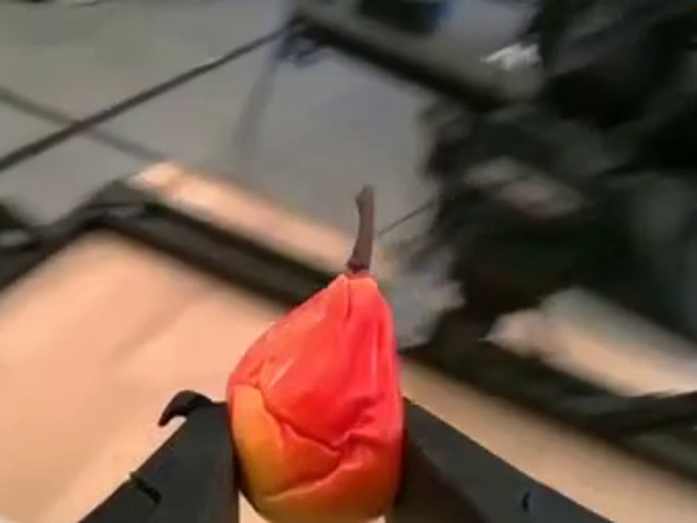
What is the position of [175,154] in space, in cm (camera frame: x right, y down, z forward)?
(-72.7, -44.5, 276.3)

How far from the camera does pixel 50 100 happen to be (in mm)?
2884

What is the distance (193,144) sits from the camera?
2902 mm

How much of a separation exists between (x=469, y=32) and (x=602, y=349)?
609 millimetres

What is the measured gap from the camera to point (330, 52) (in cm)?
107.7

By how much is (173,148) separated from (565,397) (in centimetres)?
247.1

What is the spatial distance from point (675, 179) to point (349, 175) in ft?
9.06

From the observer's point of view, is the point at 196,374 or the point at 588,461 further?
the point at 588,461

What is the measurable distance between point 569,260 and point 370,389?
25.0cm

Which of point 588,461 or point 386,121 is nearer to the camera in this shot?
point 588,461

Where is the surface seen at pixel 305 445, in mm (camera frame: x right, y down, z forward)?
(-6, 25, 89)

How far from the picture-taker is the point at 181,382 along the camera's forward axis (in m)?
0.50

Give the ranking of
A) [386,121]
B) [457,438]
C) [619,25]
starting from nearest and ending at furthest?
[457,438], [619,25], [386,121]

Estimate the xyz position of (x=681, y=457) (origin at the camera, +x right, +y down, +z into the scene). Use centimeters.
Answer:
(27.2, 16.4, 58.9)

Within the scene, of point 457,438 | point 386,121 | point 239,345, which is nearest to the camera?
point 457,438

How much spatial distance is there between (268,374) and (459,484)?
3.1cm

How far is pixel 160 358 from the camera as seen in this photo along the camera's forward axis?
518mm

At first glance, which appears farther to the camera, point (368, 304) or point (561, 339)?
point (561, 339)

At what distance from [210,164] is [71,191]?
636mm

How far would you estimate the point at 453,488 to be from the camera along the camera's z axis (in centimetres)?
7.5

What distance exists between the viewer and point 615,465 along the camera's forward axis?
0.58 meters

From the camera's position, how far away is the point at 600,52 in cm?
37.5

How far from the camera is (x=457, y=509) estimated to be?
0.07 m
